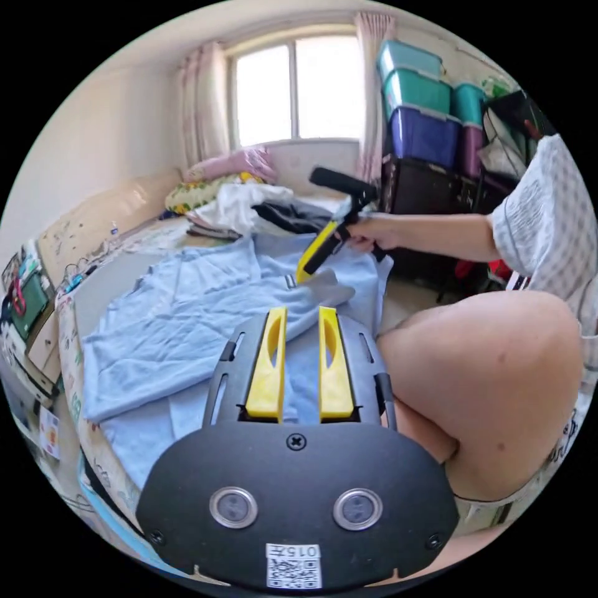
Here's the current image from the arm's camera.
**Question:** The surface at (284, 287) or the surface at (400, 261): which one is farther away from the camera? Tell me briefly.
**Answer:** The surface at (400, 261) is the more distant one.

**Question:** Find the distance between the surface at (154, 241) and the camera. Tell me briefly.
**Answer:** It's 0.795 metres away.

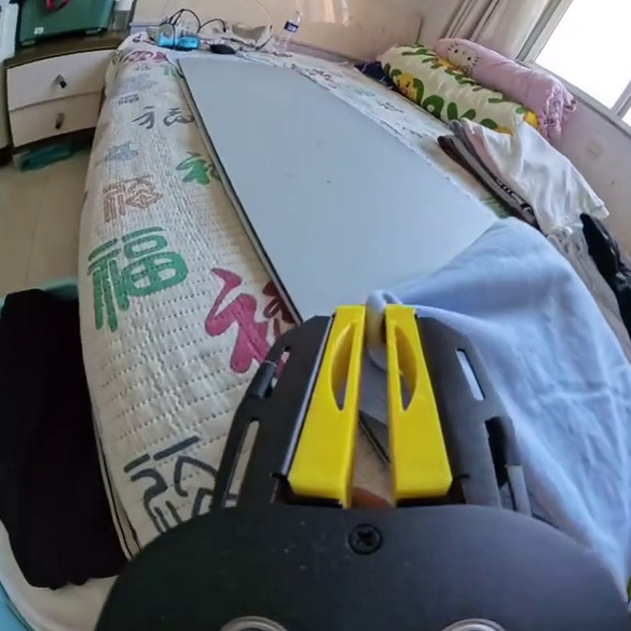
**Question:** The surface at (205, 266) or the surface at (145, 493): which one is farther away from the camera? Tell me briefly.
**Answer:** The surface at (205, 266) is the more distant one.

**Question:** Find the distance between the surface at (199, 153) and the camera. Tell me briefly.
**Answer:** It's 0.374 metres away.

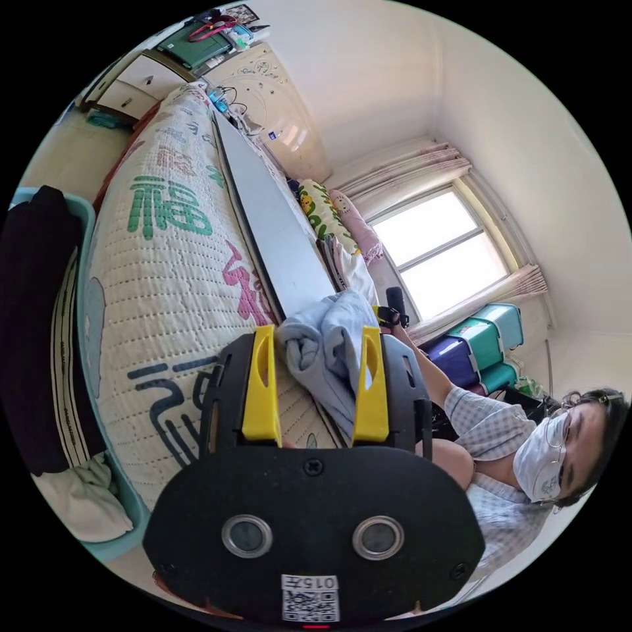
**Question:** The surface at (358, 179) or the surface at (191, 403): which one is farther away from the camera? Tell me briefly.
**Answer:** The surface at (358, 179) is the more distant one.

**Question:** Find the distance between the surface at (221, 294) and the camera. Tell me briefly.
**Answer:** It's 0.139 metres away.

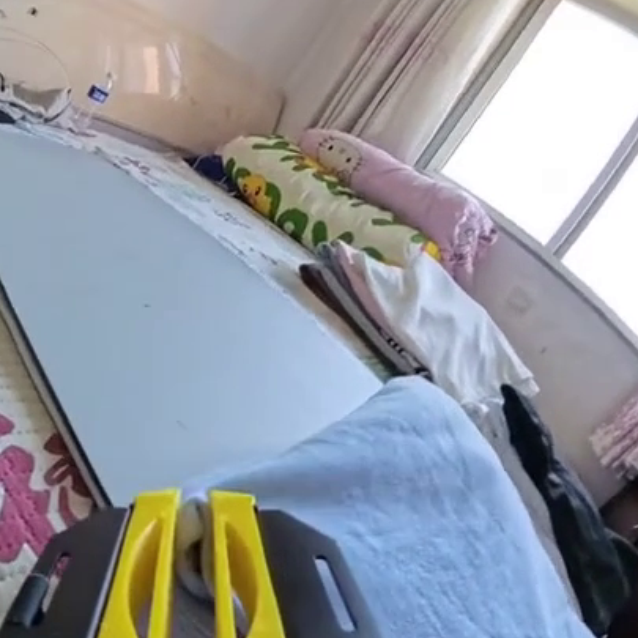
**Question:** The surface at (330, 254) or the surface at (388, 174): which one is farther away from the camera? Tell me briefly.
**Answer:** The surface at (388, 174) is the more distant one.

**Question:** Find the distance between the surface at (107, 604) and the camera. Tell me briefly.
**Answer:** It's 0.064 metres away.

